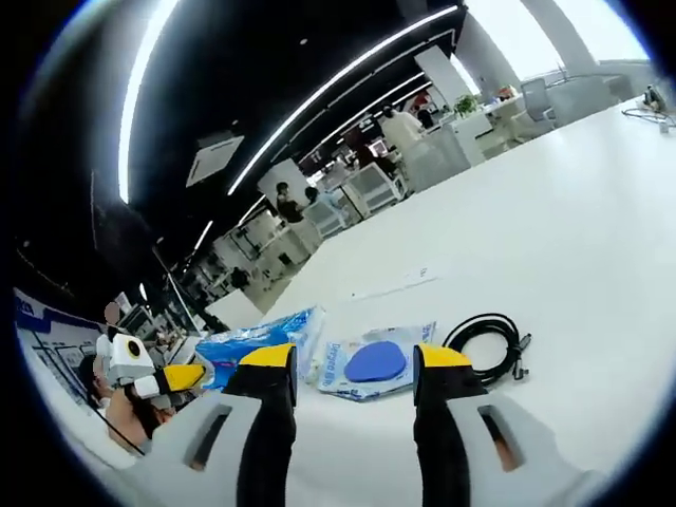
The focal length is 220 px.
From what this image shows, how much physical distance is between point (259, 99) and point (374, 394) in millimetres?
3629

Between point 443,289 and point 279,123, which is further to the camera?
point 279,123

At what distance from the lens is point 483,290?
1.020 feet

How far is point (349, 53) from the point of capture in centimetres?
270.6

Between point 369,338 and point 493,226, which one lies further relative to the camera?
point 493,226

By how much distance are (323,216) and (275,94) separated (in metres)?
2.127

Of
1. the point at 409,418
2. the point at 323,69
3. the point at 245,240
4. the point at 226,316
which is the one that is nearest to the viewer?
the point at 409,418

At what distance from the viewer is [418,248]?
562 millimetres

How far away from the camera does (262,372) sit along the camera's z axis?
0.070 m

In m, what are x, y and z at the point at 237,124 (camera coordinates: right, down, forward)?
(-1.778, -1.900, 2.782)

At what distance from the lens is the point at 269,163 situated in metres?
4.832

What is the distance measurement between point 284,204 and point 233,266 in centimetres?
237.2

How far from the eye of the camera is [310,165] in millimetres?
3683

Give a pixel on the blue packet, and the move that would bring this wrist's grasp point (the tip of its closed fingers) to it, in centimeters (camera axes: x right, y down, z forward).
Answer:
[247,340], offset (-10.5, 3.1, 4.6)

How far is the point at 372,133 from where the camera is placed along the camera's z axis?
3.139 m

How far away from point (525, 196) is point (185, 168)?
13.012 ft

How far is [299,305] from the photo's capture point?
29.08 inches

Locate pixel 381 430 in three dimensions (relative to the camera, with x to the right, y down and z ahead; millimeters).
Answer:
(40, 240, 214)
